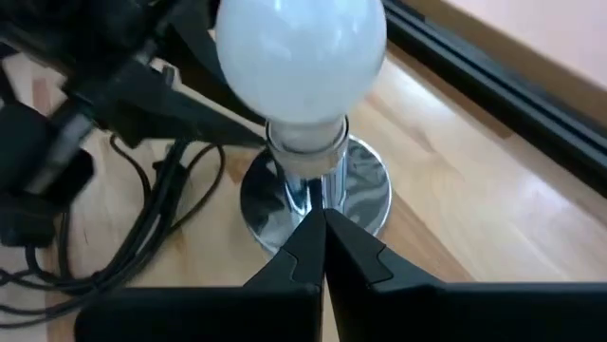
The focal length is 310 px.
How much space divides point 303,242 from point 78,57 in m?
0.146

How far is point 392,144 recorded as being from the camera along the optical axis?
233mm

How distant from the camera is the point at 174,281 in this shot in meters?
0.192

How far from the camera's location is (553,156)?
8.23 inches

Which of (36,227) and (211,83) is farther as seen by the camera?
(211,83)

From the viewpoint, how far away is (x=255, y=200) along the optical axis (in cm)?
19.6

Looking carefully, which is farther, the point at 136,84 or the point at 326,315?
the point at 326,315

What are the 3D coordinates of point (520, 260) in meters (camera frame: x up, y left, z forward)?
(-0.052, -0.126, 0.177)

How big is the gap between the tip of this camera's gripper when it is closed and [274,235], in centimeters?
8.1

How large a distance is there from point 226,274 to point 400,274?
0.496ft

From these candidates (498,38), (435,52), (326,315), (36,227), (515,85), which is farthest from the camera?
(498,38)

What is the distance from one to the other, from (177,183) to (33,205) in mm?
99

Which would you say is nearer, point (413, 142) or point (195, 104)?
point (195, 104)

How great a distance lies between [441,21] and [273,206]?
0.277 meters

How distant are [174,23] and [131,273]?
15.3 cm

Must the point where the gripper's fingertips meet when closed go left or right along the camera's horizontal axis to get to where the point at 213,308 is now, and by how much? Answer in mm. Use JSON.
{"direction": "left", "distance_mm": 20}

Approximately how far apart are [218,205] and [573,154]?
0.783 ft

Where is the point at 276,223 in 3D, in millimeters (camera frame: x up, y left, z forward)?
(-32, 16, 186)

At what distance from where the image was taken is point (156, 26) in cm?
16.0

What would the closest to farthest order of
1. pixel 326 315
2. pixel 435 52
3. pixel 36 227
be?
pixel 36 227 < pixel 326 315 < pixel 435 52

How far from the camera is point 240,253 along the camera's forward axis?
19.8 cm

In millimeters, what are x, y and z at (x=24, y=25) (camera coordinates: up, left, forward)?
(66, 126, 139)

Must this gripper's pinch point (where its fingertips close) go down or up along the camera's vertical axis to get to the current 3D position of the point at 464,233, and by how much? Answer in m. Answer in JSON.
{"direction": "down", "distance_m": 0.020}

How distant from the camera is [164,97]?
155mm

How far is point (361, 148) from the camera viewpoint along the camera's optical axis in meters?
0.219

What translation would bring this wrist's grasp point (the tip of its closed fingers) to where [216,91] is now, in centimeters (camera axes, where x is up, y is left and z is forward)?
(6.4, 6.0, 6.9)

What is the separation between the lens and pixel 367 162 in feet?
0.687
